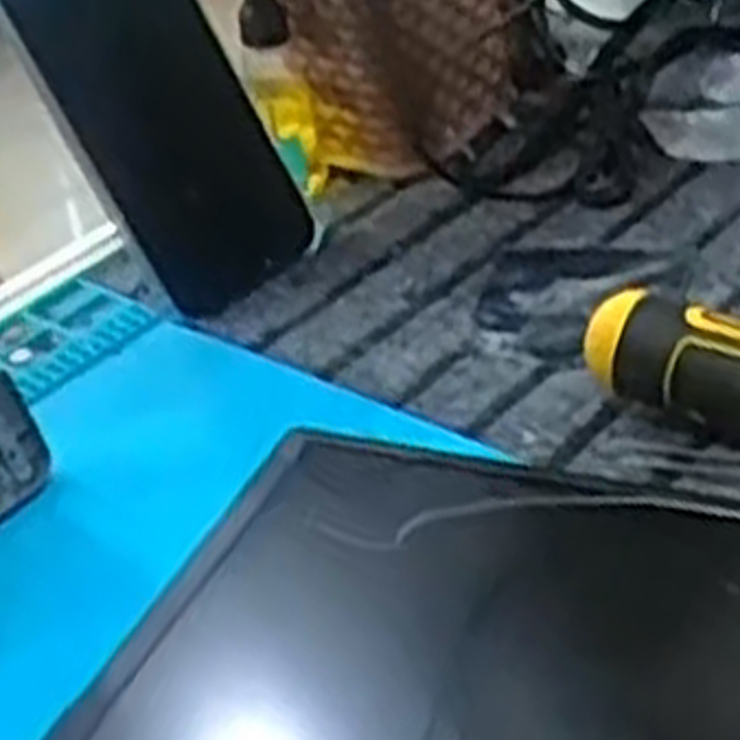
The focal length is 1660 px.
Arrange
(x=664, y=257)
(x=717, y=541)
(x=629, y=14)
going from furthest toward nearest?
1. (x=629, y=14)
2. (x=664, y=257)
3. (x=717, y=541)

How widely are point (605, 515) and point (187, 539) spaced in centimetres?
13.9

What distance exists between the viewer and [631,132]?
709mm

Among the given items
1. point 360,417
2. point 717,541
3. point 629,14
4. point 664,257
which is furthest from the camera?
point 629,14

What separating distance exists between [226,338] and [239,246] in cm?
4.6

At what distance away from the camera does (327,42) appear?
2.288 ft

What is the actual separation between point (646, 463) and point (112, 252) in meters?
0.254

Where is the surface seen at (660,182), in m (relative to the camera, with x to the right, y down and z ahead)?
(0.121, -0.078, 0.686)

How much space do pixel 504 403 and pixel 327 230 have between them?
0.144 meters

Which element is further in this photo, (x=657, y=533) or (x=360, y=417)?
(x=360, y=417)

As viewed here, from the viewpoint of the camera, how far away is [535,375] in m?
0.591

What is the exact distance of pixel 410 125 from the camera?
2.324 feet

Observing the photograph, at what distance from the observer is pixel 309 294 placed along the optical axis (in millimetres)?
657

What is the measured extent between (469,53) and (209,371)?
199 mm

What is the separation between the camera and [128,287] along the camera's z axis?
2.203 feet

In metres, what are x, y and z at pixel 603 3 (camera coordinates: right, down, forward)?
(0.116, -0.183, 0.827)

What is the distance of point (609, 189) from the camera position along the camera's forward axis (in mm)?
687

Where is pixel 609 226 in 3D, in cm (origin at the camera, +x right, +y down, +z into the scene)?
(9.5, -5.7, 65.2)

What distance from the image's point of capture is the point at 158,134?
0.656 meters

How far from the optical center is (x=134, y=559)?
54.4 centimetres

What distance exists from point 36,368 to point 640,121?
27.3 cm

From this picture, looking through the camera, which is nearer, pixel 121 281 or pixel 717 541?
pixel 717 541
